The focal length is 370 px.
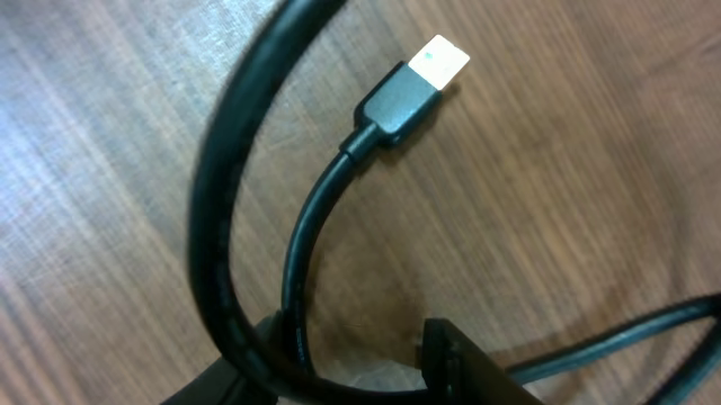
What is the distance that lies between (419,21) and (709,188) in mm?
104

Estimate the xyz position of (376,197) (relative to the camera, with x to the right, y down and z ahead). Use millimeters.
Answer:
(5, -1, 100)

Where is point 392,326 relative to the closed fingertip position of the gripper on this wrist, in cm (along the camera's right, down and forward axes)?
(1.0, 0.0, 0.7)

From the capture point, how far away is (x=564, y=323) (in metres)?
0.11

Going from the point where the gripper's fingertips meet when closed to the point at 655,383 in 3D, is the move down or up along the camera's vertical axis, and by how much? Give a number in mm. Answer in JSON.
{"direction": "down", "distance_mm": 22}

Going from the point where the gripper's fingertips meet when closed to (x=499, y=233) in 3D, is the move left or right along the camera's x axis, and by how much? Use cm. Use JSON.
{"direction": "right", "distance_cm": 4.1}

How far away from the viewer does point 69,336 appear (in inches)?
3.60

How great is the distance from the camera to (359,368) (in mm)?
101

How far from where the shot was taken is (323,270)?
99 mm

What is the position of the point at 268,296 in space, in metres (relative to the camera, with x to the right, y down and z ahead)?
(-0.023, 0.025, 0.097)

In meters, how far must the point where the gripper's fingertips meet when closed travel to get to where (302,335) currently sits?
0.01

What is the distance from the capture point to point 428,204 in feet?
0.34

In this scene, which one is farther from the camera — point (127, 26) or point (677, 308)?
point (677, 308)

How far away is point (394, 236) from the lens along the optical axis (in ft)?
0.33

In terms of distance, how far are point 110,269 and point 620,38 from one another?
0.516 ft

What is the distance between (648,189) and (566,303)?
43 mm

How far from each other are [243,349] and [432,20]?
3.75 inches

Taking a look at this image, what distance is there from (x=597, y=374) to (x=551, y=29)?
0.342 feet

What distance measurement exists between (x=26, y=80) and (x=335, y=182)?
0.261 ft

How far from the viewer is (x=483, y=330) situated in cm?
10.5

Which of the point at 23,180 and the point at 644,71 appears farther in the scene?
the point at 644,71

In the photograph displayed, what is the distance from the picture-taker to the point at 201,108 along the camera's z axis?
0.308 ft

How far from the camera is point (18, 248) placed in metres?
0.09

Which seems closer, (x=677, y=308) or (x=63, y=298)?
(x=63, y=298)

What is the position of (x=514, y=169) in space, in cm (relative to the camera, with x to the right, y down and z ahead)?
(4.5, -0.9, 10.5)
